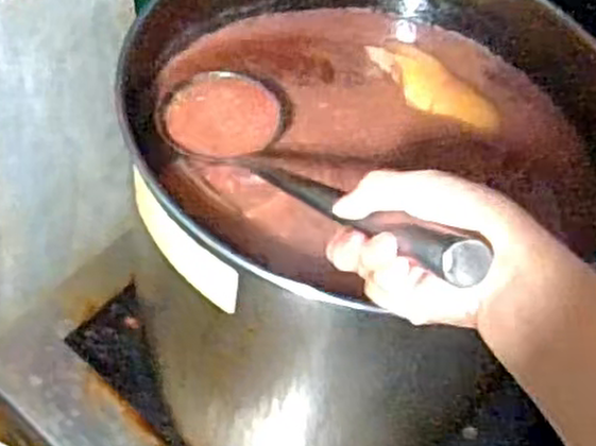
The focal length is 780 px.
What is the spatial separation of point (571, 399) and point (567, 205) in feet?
1.893

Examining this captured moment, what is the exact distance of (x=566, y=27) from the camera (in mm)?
884

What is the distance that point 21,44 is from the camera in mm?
1099

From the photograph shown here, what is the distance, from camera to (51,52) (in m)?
1.151

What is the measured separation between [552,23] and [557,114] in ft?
0.336

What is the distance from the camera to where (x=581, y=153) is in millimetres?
913

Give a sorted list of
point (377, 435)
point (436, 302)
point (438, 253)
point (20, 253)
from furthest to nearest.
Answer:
point (20, 253) > point (377, 435) > point (436, 302) > point (438, 253)

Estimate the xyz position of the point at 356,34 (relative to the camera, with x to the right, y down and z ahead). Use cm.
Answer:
(7.1, -23.1, 95.7)

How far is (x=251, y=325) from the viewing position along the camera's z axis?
0.749 m

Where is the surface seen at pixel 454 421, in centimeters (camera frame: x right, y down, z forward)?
(20.0, 25.6, 105.4)

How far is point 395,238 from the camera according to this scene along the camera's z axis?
42.1 centimetres

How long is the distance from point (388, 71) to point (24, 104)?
0.575 metres

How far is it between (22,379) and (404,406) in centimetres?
52.5

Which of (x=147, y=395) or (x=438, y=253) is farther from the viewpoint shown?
(x=147, y=395)

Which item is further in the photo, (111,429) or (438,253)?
(111,429)

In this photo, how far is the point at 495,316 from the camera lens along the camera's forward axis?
409 mm

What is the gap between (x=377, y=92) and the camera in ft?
3.024

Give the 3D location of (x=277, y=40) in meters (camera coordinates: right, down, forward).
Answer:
(-0.025, -0.222, 0.947)

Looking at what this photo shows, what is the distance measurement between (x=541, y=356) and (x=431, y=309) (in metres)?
0.061

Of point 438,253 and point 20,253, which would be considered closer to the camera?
point 438,253

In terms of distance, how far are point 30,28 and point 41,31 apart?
2.1cm

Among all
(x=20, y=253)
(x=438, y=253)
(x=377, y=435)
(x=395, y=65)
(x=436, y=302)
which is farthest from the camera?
(x=20, y=253)

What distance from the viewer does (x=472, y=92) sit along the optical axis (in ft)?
2.959
